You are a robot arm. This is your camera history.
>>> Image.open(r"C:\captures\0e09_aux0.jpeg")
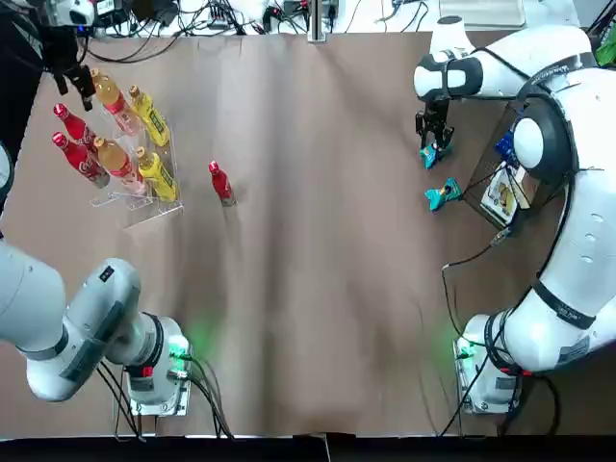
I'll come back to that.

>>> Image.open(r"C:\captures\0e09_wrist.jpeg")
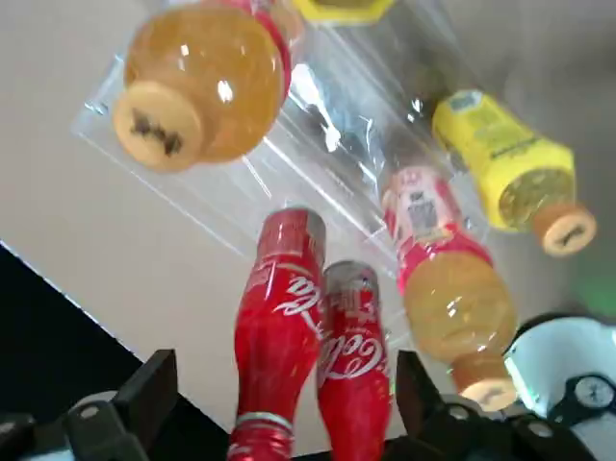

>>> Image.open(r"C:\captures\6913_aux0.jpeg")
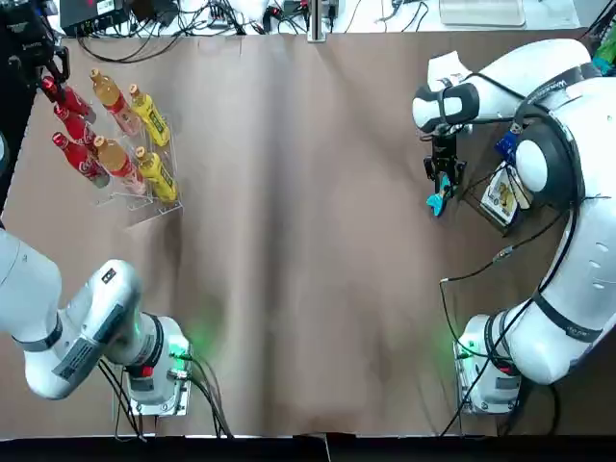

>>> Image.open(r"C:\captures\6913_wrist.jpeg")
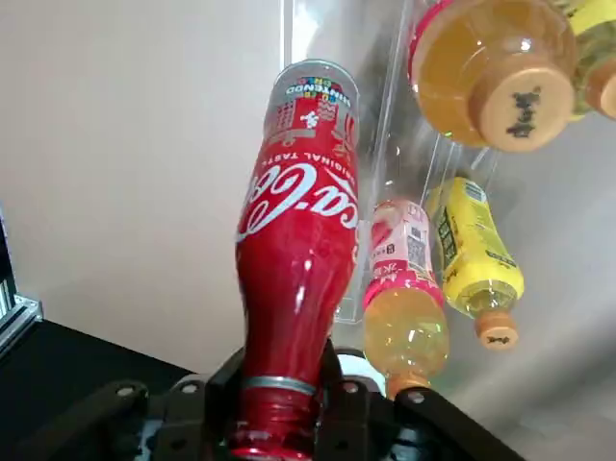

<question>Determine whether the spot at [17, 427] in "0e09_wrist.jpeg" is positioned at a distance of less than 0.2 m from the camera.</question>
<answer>yes</answer>
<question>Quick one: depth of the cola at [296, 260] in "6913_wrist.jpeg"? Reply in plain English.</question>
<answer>The depth is 0.134 m.</answer>
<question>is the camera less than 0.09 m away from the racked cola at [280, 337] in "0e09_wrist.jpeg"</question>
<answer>no</answer>
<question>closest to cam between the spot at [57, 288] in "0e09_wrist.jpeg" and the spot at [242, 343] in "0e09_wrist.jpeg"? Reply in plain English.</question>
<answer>The spot at [242, 343] in "0e09_wrist.jpeg" is nearer.</answer>
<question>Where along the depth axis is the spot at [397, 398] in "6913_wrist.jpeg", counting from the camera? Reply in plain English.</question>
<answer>Close to 0.103 m.</answer>
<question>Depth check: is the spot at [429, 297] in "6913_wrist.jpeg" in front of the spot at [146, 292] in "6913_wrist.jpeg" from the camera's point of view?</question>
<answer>yes</answer>
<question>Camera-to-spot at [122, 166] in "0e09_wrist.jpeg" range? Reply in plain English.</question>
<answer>Close to 0.454 m.</answer>
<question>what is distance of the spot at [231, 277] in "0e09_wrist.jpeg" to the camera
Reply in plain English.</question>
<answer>The camera is 0.550 m from the spot at [231, 277] in "0e09_wrist.jpeg".</answer>
